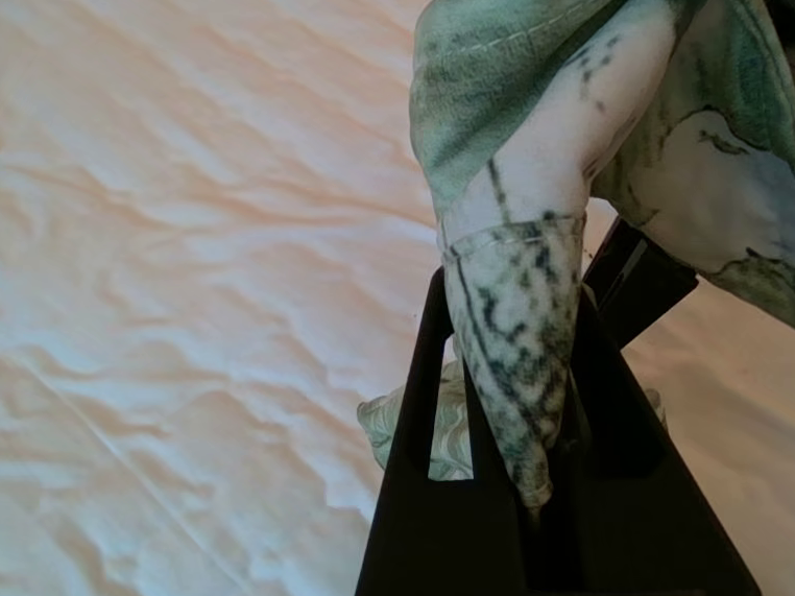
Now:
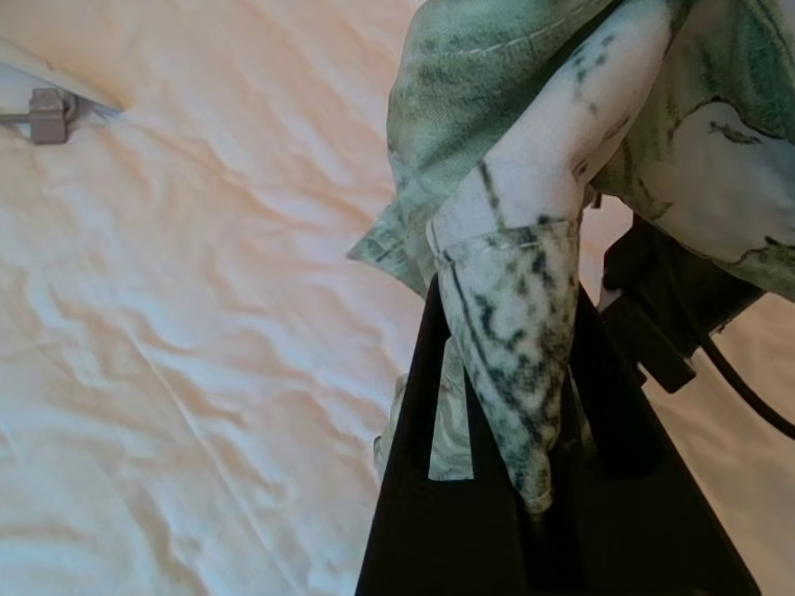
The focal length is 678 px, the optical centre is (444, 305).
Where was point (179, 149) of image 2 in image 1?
[57, 180]
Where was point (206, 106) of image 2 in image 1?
[77, 134]
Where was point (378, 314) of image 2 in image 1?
[283, 301]
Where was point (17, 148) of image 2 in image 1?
out of view
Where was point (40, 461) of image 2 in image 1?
out of view
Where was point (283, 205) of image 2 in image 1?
[170, 214]
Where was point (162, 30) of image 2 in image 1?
[21, 68]
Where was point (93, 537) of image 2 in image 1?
[24, 578]
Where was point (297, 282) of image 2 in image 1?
[196, 285]
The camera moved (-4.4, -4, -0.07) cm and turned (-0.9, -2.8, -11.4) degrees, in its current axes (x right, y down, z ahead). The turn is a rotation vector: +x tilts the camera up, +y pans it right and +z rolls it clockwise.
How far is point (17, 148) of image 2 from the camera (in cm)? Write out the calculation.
In image 1: out of view, so can't triangulate
Estimated depth ≈ 57.5 cm
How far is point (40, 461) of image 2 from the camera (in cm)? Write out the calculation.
In image 1: out of view, so can't triangulate
Estimated depth ≈ 46.1 cm
